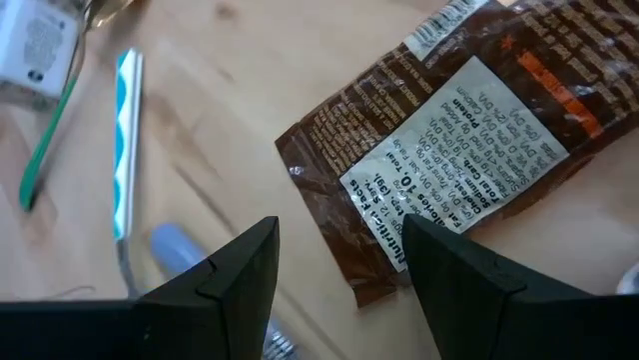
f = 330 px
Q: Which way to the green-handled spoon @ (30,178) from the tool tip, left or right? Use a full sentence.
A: To center on the green-handled spoon @ (30,178), the arm must translate left.
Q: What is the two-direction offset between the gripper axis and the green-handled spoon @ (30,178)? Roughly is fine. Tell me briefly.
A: You'd move 220 millimeters to the left and 27 millimeters down.
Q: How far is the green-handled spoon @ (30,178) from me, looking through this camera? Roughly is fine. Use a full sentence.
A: Along the camera's viewing axis, the green-handled spoon @ (30,178) is 233 millimeters out.
